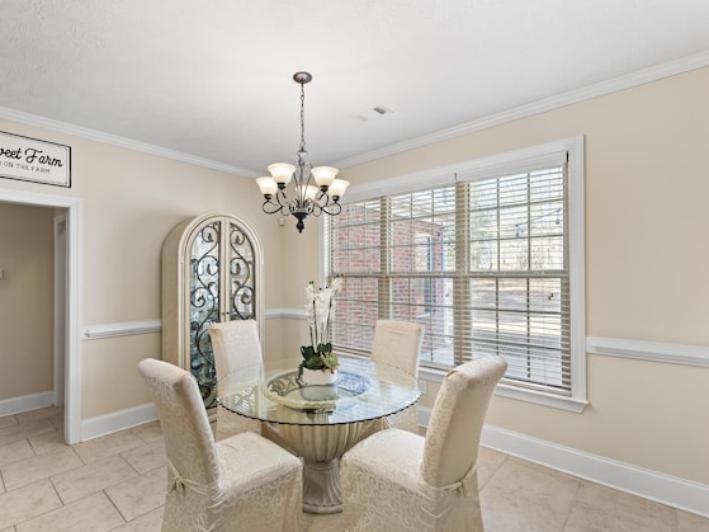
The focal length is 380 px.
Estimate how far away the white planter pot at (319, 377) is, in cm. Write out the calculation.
Endpoints: (300, 376), (337, 378)
Physical span ≈ 23.6 cm
Apparent span = √((337 − 300)² + (378 − 376)²) = 37 px
Distance = focal length × physical span ÷ apparent span = 380 × 23.6 ÷ 37 = 242.4 cm
